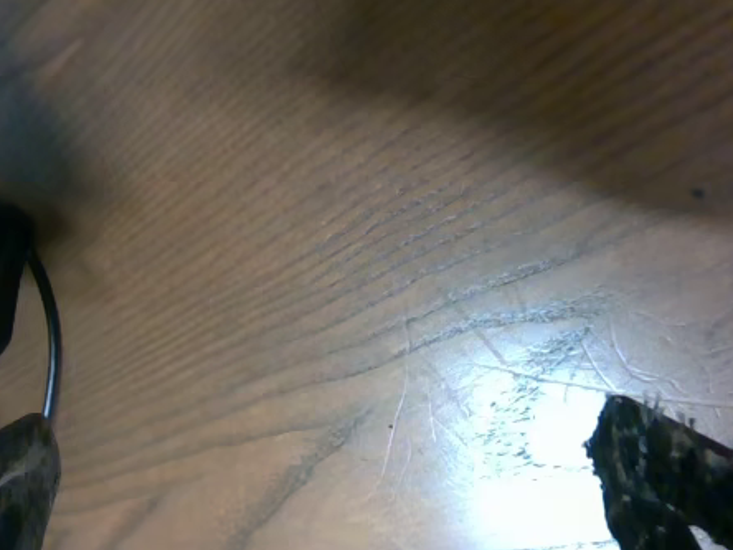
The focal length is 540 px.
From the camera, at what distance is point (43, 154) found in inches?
8.51

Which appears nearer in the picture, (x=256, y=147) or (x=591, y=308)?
(x=591, y=308)

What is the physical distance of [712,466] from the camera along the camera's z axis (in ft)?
0.256

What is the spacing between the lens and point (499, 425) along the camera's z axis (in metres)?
0.181

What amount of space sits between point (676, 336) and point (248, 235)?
0.138 meters

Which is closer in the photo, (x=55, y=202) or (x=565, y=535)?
(x=565, y=535)

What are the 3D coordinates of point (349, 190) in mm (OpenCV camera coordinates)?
(-6, -28, 178)

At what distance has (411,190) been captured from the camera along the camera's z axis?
17.2 centimetres

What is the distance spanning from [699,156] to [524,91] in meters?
0.047

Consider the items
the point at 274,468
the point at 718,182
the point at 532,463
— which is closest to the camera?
the point at 718,182

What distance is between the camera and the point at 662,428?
88mm

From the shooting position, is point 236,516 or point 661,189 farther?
point 236,516

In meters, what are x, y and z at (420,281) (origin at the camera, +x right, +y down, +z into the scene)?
(0.017, 0.002, 0.178)

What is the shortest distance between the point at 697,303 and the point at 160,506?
227mm

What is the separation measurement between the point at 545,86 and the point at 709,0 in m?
0.040

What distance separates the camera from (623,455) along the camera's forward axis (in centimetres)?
9.3

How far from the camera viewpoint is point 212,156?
191mm

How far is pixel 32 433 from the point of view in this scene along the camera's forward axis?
82 millimetres

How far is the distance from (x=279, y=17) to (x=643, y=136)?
11.5 cm

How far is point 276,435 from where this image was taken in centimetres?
21.0

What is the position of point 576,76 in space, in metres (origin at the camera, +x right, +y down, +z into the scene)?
(0.057, -0.054, 0.151)

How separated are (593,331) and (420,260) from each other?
0.180ft

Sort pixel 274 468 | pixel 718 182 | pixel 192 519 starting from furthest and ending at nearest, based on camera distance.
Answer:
pixel 192 519
pixel 274 468
pixel 718 182
